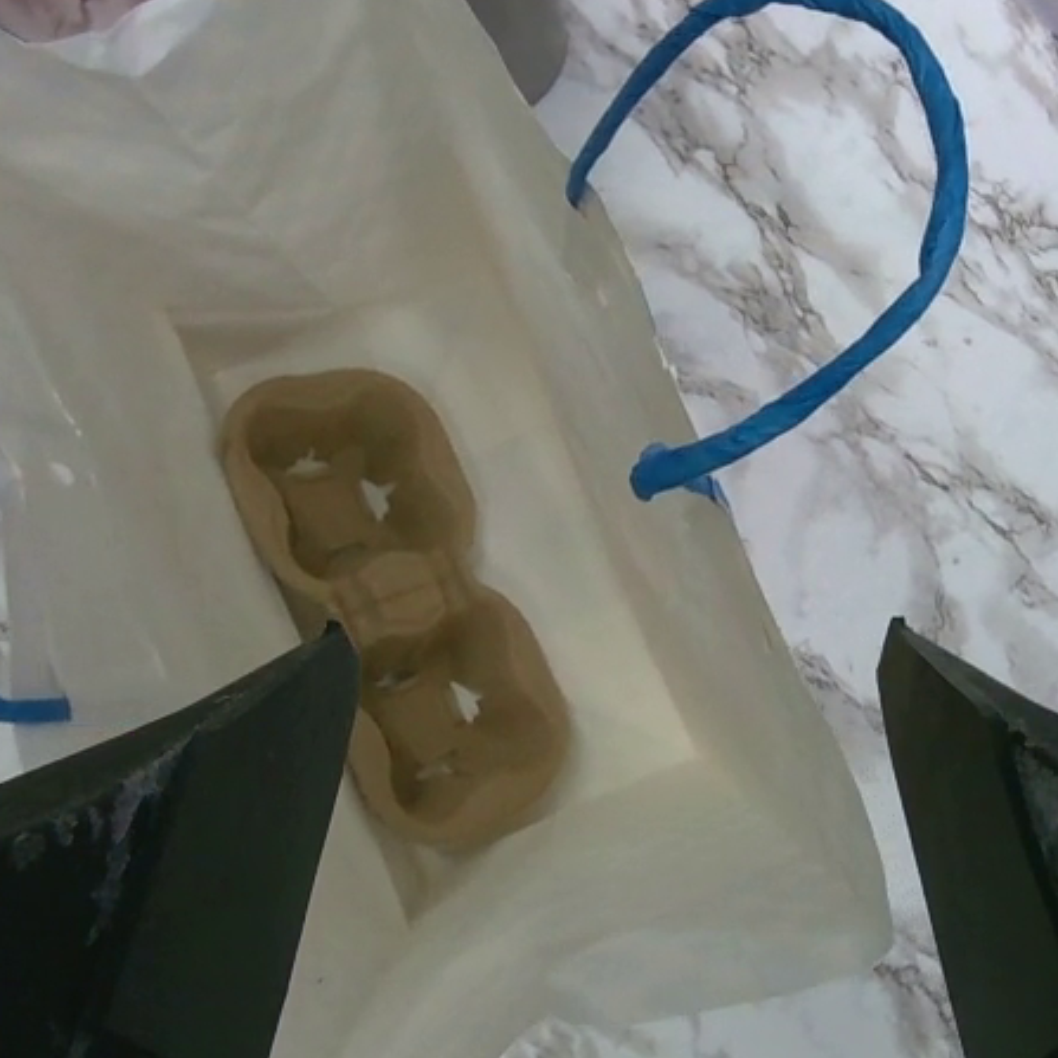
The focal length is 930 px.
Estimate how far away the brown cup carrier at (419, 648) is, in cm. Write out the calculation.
True size ≈ 22.1 cm
Opposite edges: (303, 378), (500, 834)
Size in pixels = √((500 - 303)² + (834 - 378)²) = 497 px
Distance = focal length × true size / size in pixels = 930 × 22.1 / 497 = 41.4 cm
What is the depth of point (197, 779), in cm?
9.9
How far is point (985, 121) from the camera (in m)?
0.52
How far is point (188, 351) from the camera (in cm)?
40.6
